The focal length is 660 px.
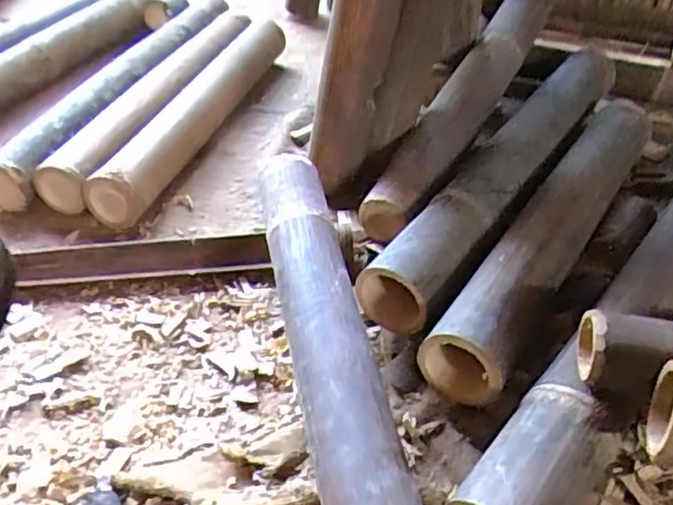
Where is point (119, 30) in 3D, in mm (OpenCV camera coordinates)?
(-346, -354, 1061)

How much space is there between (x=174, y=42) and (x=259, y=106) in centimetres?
17.4

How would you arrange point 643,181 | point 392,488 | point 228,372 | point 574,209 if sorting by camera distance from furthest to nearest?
point 643,181 → point 574,209 → point 228,372 → point 392,488

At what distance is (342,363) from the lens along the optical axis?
49.8 cm

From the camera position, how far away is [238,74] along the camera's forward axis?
1024mm

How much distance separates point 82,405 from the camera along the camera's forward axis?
61.3 centimetres

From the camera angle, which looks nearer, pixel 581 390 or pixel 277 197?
pixel 581 390

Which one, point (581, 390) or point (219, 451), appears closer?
point (581, 390)

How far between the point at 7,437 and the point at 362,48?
1.724 ft

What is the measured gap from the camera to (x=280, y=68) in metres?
1.088

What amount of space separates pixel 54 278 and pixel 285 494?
366 millimetres

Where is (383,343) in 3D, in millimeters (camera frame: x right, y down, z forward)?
(47, 92, 674)

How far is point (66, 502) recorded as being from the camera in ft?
1.741

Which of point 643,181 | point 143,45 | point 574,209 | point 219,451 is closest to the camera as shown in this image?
point 219,451

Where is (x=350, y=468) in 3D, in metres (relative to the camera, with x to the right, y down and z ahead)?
(0.009, 0.140, 0.431)

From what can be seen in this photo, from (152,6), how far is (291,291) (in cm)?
69.0

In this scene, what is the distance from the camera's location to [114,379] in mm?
636

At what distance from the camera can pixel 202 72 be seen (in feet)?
3.201

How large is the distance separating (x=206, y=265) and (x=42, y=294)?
0.176m

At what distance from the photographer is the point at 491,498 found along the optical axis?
18.10 inches

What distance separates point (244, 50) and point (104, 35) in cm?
22.3

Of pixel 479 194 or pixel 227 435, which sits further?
pixel 479 194

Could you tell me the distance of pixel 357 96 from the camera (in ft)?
2.528
